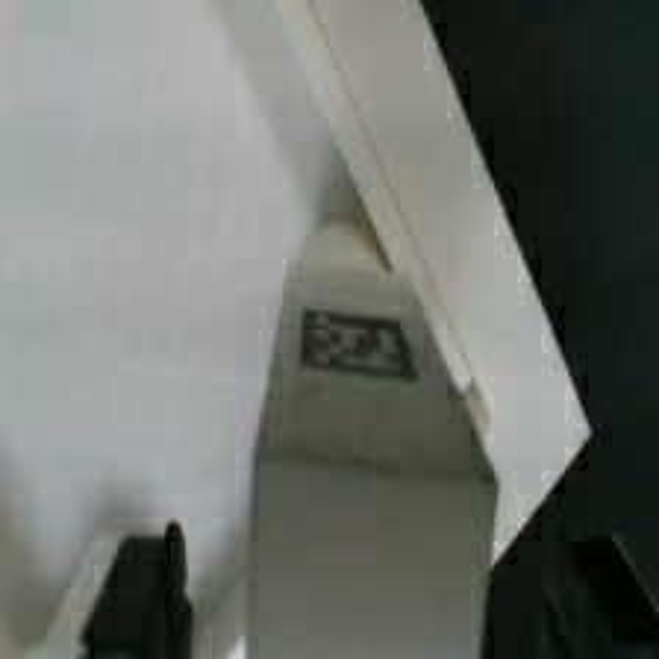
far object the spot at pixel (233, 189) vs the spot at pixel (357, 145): the spot at pixel (233, 189)
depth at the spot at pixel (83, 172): 145 mm
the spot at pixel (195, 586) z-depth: 165 mm
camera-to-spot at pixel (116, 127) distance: 143 mm
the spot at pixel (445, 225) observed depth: 119 mm
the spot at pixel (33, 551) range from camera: 165 mm
